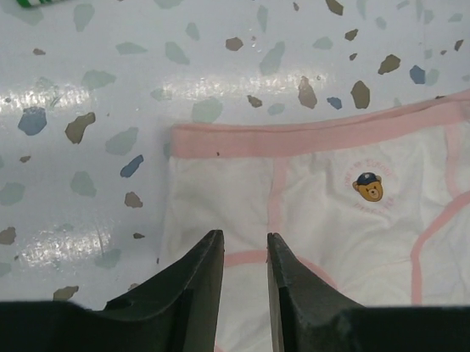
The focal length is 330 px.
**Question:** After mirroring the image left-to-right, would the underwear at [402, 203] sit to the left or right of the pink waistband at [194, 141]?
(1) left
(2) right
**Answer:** 1

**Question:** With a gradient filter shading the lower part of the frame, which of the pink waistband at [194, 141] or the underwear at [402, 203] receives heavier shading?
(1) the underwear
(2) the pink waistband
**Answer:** 1

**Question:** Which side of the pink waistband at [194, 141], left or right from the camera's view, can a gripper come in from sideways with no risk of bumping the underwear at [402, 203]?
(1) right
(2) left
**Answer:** 2

